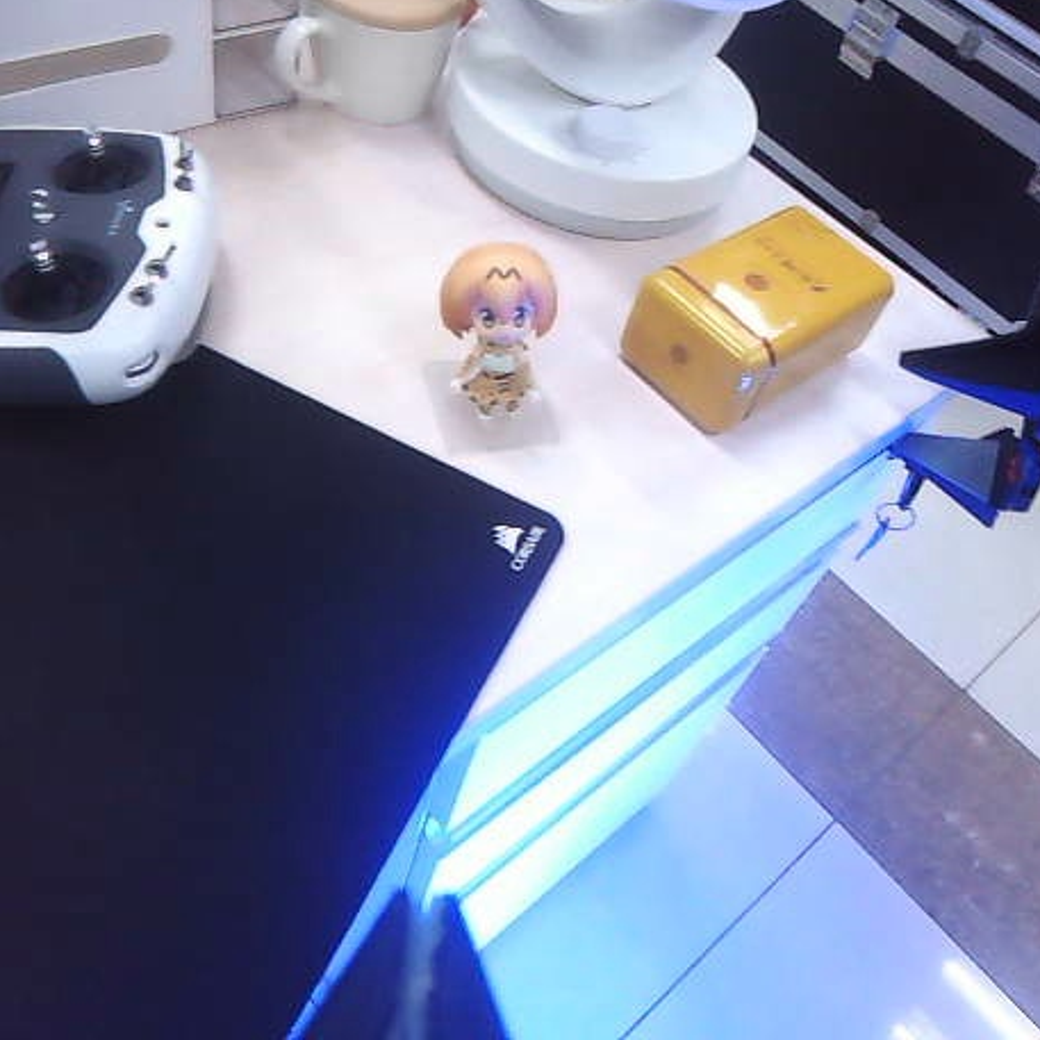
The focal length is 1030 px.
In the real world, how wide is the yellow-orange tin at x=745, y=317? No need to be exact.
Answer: about 9 cm
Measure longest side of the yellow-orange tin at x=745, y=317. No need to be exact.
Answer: about 15 cm
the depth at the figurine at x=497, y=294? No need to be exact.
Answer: about 47 cm
